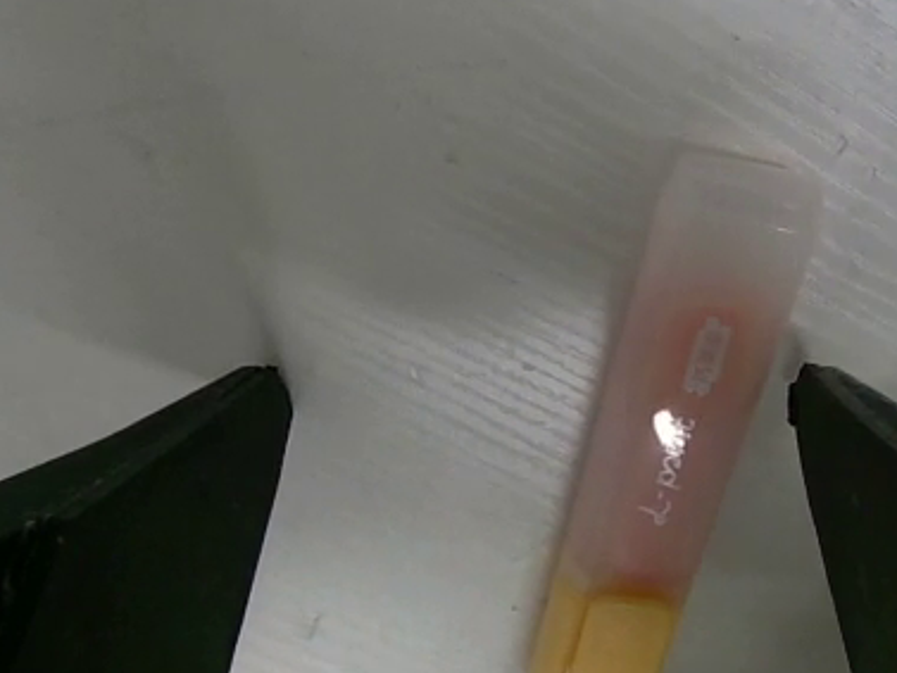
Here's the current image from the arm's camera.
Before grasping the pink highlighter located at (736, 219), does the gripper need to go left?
No
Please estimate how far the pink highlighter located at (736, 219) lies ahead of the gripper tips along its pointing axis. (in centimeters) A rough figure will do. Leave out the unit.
1
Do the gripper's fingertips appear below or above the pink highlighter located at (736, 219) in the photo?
Below
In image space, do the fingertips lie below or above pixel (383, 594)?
Above
